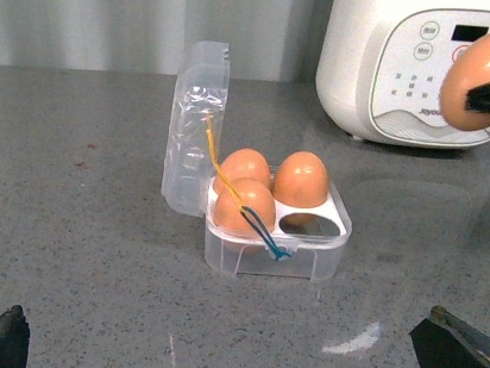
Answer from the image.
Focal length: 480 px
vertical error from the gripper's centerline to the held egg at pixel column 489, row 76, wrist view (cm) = up: 1.3
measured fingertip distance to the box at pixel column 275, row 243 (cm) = 21.5
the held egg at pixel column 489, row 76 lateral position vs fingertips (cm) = right: 15.3
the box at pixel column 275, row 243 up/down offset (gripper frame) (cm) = down: 9.7
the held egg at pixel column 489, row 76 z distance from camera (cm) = 24.4
